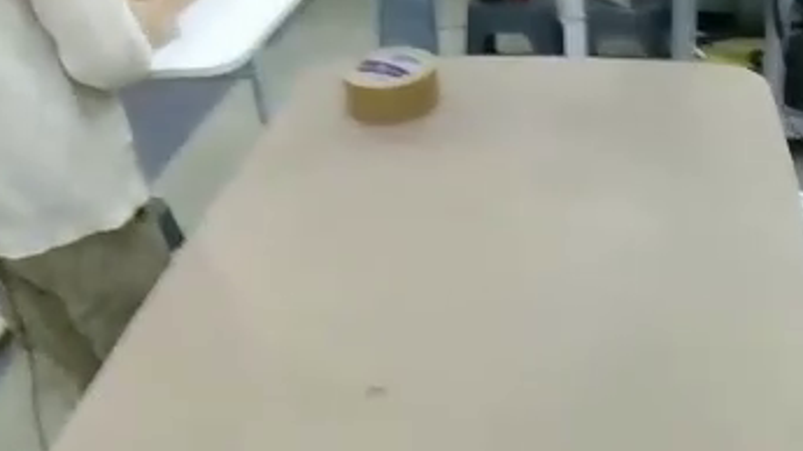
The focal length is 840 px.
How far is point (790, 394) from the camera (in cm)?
57.4
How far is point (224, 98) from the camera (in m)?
2.998
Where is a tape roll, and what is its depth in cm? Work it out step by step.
Position in the image: (392, 87)
Edge pixels: (345, 87), (438, 87)
Size in pixels = 438 − 345 = 93 px
Real size ≈ 10.6 cm
Distance from the camera = focal length × real size / size in pixels = 840 × 10.6 / 93 = 95.7 cm
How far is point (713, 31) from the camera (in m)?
2.669
